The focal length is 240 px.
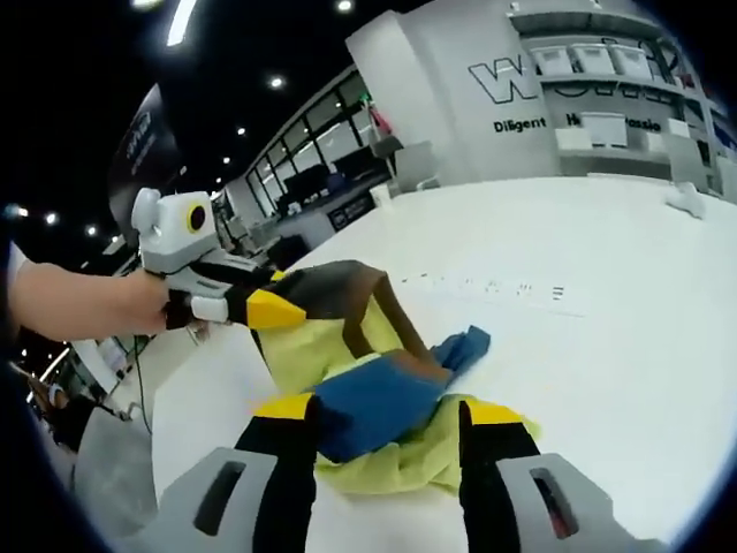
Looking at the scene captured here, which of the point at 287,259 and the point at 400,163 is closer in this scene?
the point at 400,163

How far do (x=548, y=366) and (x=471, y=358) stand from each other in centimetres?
7.5

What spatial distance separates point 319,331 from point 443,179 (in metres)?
2.411

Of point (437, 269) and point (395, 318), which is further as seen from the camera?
point (437, 269)

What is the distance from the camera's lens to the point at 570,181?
504mm

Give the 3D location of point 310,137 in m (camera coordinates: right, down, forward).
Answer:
(-1.360, -2.850, 3.824)

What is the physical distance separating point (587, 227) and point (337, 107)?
412.5cm

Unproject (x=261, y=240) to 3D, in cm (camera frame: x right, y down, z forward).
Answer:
(-277.3, -111.4, 506.1)

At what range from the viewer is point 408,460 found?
0.128 meters

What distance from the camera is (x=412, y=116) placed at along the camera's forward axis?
6.431 ft

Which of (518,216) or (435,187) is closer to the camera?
(518,216)

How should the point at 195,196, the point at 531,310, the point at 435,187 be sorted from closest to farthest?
the point at 195,196 → the point at 531,310 → the point at 435,187

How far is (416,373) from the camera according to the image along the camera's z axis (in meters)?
0.155

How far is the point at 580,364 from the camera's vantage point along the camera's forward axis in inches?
6.06

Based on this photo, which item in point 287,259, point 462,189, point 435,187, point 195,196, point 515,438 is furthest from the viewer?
point 287,259

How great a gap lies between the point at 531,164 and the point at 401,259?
2.213 m

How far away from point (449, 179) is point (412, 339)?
2.366 meters

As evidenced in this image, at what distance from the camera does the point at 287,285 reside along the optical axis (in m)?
0.182

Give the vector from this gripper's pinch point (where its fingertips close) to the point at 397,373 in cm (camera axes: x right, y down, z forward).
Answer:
(-0.1, -0.1, 2.2)

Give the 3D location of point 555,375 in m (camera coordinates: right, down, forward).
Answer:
(0.149, 0.074, 0.161)

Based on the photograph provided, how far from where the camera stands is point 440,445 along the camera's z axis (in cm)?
13.1

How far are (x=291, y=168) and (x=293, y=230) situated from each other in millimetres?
3077

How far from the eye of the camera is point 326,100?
3110mm

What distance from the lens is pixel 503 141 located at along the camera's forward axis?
1.813 meters

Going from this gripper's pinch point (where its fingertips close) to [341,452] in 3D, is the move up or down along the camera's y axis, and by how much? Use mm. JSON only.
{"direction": "down", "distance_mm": 37}

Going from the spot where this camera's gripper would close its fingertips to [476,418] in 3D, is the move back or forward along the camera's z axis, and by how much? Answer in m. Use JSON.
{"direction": "back", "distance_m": 0.048}

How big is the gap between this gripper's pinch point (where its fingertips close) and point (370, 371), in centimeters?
2.9
